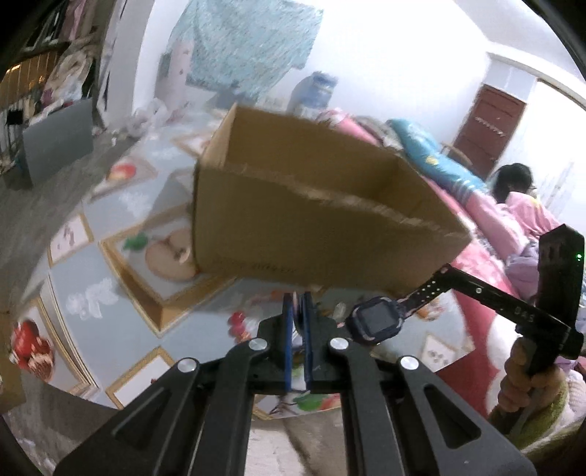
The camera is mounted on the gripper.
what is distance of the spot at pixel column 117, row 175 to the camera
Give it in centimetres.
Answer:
The depth is 25.0cm.
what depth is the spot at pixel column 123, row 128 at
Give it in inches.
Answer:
It's 47.1in away.
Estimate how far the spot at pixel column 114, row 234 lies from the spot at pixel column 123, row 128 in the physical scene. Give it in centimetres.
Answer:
It comes to 175.5cm.
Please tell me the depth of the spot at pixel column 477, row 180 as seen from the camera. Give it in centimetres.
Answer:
Roughly 116.9cm.
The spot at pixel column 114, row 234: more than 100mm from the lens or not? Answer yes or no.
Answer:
yes
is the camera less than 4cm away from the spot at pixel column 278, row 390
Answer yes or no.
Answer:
no
